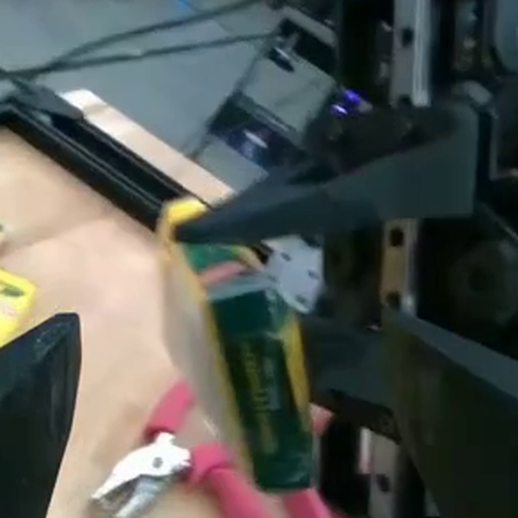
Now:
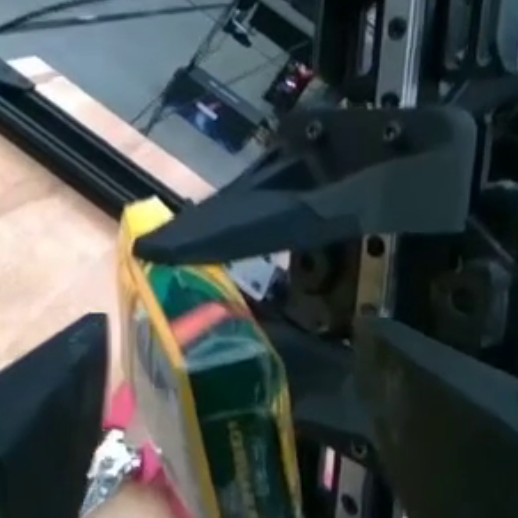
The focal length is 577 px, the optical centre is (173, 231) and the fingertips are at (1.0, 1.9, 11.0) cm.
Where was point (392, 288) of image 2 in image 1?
[414, 274]
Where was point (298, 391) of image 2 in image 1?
[320, 362]
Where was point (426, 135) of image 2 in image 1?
[433, 128]
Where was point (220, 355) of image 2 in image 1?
[236, 287]
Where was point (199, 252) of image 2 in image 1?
[228, 232]
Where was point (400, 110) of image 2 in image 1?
[412, 109]
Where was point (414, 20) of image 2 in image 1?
[421, 29]
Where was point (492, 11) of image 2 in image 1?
[490, 17]
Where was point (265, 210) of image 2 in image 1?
[287, 198]
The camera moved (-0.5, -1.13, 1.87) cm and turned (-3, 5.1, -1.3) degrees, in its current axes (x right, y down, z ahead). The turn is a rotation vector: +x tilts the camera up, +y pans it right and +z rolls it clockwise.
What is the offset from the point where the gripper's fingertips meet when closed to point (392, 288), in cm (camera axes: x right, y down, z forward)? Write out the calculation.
In image 1: (414, 274)
Lens distortion: small
Corrected for the turn = (414, 274) rotated by (3, -5.1, 1.3) degrees = (354, 247)
Shift in y = 247 - 288 = -41 px
Pixels from centre = 247 - 231 = 16 px
Depth = (focal length * move down - pixels from centre * move ahead) / shift = (577 * (-1.13) - 16 * 1.87) / (-41) = (-652.01 - 29.92) / (-41) = -681.93 / (-41) = 16.6 cm
Right of the camera = (x - centre x) * depth / focal length = (392 - 173) * 16.6 / 577 = 6.3 cm
Down from the camera = (y - centre y) * depth / focal length = (288 - 231) * 16.6 / 577 = 1.6 cm
Offset = (right, down, depth) - fingertips = (6.3, 1.6, 16.6) - (1.0, 1.9, 11.0) = (5.3, -0.3, 5.6) cm
Between the fingers? no
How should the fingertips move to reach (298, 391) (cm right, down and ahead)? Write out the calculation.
In image 1: (320, 362)
Lens distortion: small
Corrected for the turn = (320, 362) rotated by (3, -5.1, 1.3) degrees = (263, 331)
Shift in y = 331 - 391 = -60 px
Pixels from centre = 331 - 231 = 100 px
Depth = (focal length * move down - pixels from centre * move ahead) / shift = (577 * (-1.13) - 100 * 1.87) / (-60) = (-652.01 - 187) / (-60) = -839.01 / (-60) = 14.0 cm
Right of the camera = (x - centre x) * depth / focal length = (298 - 173) * 14.0 / 577 = 3.0 cm
Down from the camera = (y - centre y) * depth / focal length = (391 - 231) * 14.0 / 577 = 3.9 cm
Offset = (right, down, depth) - fingertips = (3.0, 3.9, 14.0) - (1.0, 1.9, 11.0) = (2.0, 2.0, 3.0) cm
Between the fingers? no
